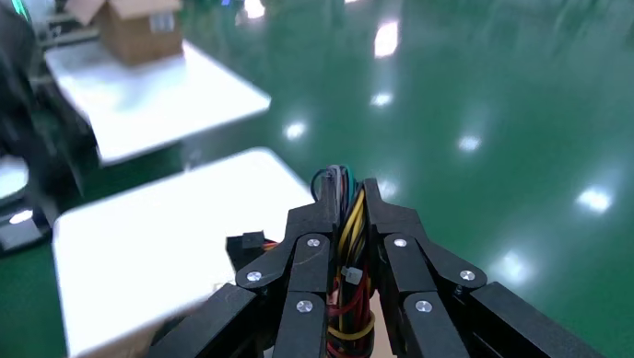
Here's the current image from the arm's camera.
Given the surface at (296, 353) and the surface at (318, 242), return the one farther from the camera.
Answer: The surface at (318, 242)
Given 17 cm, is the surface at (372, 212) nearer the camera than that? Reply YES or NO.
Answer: YES
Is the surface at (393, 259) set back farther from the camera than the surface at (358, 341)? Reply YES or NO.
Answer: NO
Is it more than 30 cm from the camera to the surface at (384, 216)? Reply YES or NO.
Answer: NO
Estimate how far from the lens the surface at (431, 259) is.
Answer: 10.5 cm
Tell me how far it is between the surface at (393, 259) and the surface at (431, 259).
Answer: 1.0 cm
